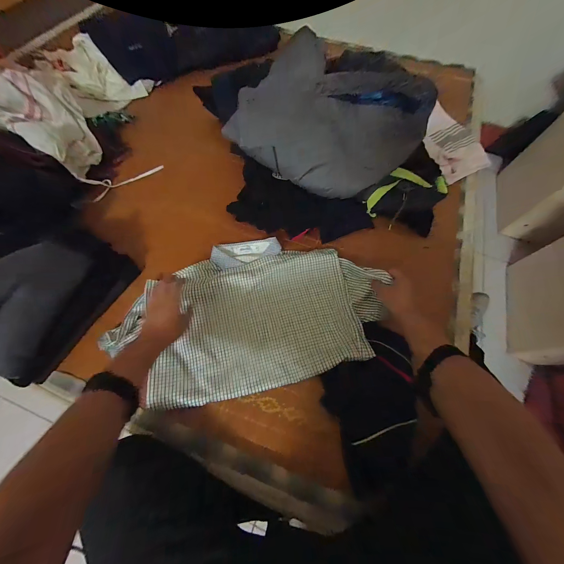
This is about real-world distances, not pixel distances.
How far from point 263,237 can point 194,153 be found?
518 millimetres

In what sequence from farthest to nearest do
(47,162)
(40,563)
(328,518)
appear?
(47,162), (328,518), (40,563)

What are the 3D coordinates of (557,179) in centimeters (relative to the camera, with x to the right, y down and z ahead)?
(115.6, -43.0, 100.3)

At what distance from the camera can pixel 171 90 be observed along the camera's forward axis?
1.006m

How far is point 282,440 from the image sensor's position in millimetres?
502

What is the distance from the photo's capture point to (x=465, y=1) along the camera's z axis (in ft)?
4.030

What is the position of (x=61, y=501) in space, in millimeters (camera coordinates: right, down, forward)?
(-215, 215, 234)

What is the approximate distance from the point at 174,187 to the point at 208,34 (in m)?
0.684

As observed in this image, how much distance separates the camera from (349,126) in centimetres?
64.4

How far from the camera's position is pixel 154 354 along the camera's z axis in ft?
1.321

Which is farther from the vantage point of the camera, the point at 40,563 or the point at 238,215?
the point at 238,215

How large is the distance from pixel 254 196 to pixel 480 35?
1612 mm

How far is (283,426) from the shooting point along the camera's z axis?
0.512 metres

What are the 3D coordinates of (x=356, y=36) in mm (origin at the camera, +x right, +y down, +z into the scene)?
(501, -1641, 1601)

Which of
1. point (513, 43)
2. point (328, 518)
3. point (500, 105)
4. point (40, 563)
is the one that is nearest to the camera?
point (40, 563)

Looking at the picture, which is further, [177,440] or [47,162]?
[47,162]

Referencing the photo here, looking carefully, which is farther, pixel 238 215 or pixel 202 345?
pixel 238 215

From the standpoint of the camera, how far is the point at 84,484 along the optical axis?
25.3cm

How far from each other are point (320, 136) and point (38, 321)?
78.9cm

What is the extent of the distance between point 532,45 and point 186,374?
197.8 cm

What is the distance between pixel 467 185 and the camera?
2.742 ft

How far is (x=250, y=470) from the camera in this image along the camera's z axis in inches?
18.75

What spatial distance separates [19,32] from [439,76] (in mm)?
1925
